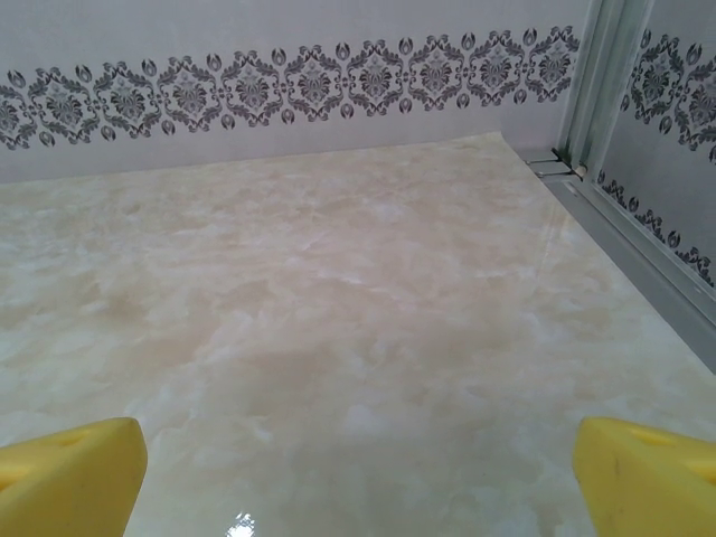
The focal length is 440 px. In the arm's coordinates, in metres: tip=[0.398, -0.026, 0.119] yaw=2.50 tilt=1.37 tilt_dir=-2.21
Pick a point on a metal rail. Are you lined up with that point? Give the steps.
Metal rail: pixel (638, 241)
Spot straight below the gripper: below the picture
Offset right in the picture: about 0.216 m
Offset up in the picture: about 0.229 m
Picture right, in the arm's axes = (cos(yaw), sin(yaw)) = (cos(2.50), sin(2.50)) = (-0.801, 0.598)
Picture up, in the arm's axes = (-sin(yaw), cos(yaw)) = (-0.598, -0.801)
Move = offset right * picture right + offset up * picture up = 0.216 * (-0.801, 0.598) + 0.229 * (-0.598, -0.801) = (-0.310, -0.054) m
Target = tip + move = (0.398, -0.026) + (-0.310, -0.054) = (0.088, -0.080) m
Distance to move = sqrt((-0.310)^2 + (-0.054)^2) = 0.315 m
Lined up (within 0.02 m)? 0.315 >= 0.02, so no
